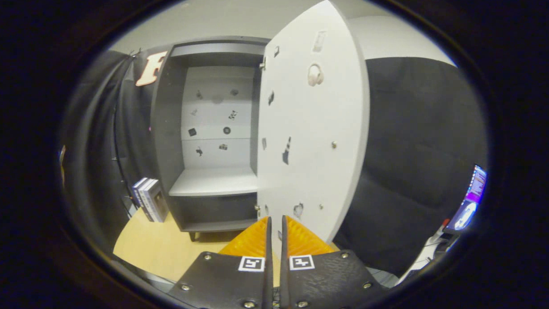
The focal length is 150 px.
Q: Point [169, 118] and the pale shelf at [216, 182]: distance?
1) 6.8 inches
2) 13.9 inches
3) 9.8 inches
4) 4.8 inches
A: 2)
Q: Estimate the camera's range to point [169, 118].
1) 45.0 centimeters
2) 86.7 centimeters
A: 1)
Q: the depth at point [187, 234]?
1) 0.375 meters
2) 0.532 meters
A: 2)
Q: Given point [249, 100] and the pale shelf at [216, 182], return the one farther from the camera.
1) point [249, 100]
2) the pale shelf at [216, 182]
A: 1)
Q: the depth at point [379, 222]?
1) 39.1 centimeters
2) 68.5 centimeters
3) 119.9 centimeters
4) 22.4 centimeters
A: 2)
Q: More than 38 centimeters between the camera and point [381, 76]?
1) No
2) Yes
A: 2)
